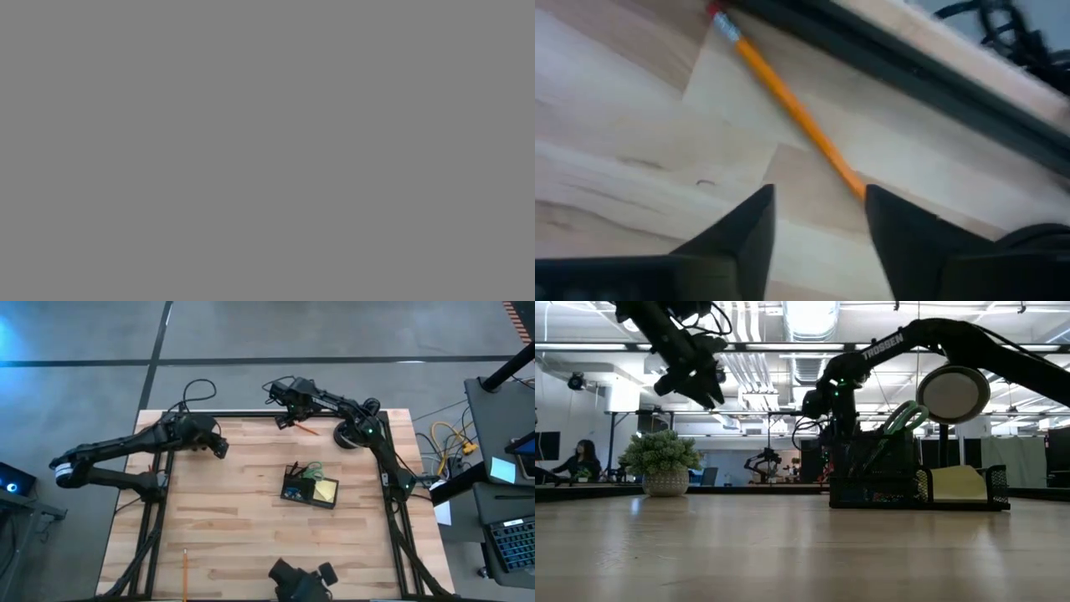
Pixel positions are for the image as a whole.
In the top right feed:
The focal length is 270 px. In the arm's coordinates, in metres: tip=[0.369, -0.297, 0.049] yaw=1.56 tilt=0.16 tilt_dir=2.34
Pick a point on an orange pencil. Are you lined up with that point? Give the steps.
Orange pencil: pixel (786, 100)
Where the gripper would land: (809, 159)
Error right in the image ≈ -0.013 m
Error up in the image ≈ 0.034 m
Image right, in the arm's axes = (cos(yaw), sin(yaw)) = (cos(1.56), sin(1.56)) = (0.011, 1.000)
Image up, in the arm's axes = (-sin(yaw), cos(yaw)) = (-1.000, 0.011)
Move = error right * image right + error up * image up = -0.013 * (0.011, 1.000) + 0.034 * (-1.000, 0.011) = (-0.034, -0.013) m
Goal = tip + move = (0.369, -0.297) + (-0.034, -0.013) = (0.335, -0.310) m
Length of the move = sqrt((-0.034)^2 + (-0.013)^2) = 0.036 m
Lined up (within 0.02 m)? 0.036 >= 0.02, so no
